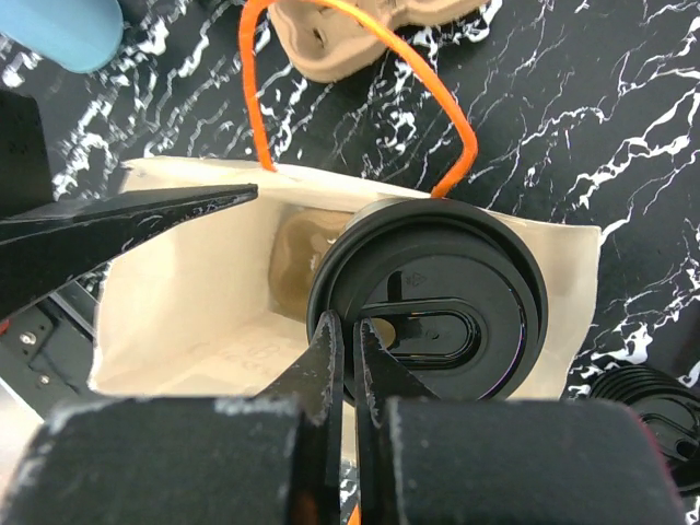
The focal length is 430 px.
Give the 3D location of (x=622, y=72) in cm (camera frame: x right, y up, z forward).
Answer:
(25.5, 18.5, 40.2)

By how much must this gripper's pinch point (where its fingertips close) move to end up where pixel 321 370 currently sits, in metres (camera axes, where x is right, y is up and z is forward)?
(-0.006, -0.004, -0.054)

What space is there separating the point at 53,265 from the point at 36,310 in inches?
19.83

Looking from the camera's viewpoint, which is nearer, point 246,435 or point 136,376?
point 246,435

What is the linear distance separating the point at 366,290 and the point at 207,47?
45.5cm

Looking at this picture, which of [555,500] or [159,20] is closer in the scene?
[555,500]

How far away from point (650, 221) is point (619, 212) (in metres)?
0.028

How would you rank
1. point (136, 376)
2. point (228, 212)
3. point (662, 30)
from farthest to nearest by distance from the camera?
point (662, 30), point (228, 212), point (136, 376)

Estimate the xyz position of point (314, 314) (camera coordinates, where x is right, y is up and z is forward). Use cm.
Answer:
(-1.4, -1.7, 15.3)

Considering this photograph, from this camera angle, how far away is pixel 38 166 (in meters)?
0.157

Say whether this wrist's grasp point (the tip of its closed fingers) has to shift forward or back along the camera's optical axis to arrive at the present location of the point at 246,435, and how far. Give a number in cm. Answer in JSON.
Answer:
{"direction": "back", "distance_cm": 11.0}

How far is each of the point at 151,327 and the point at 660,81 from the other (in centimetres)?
47.7

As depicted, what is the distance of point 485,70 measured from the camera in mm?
425

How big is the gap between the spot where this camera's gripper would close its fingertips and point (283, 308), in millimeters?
284

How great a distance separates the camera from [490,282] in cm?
14.2

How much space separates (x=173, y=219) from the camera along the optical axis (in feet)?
0.496

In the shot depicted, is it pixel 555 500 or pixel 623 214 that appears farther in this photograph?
pixel 623 214

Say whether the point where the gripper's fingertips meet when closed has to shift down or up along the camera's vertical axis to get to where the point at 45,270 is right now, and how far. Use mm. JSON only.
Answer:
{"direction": "up", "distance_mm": 18}

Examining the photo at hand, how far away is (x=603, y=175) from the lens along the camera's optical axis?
0.408 m

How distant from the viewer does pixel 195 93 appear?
0.482m

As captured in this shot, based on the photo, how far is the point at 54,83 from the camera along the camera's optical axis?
51.5 centimetres

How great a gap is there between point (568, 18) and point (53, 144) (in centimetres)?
59.3

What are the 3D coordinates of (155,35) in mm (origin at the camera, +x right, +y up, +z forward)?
(-229, 267, 489)

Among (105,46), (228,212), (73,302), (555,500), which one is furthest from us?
(73,302)

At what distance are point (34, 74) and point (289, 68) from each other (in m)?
0.328

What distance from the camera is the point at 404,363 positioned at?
0.320ft

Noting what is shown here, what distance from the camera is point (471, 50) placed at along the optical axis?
16.78 inches
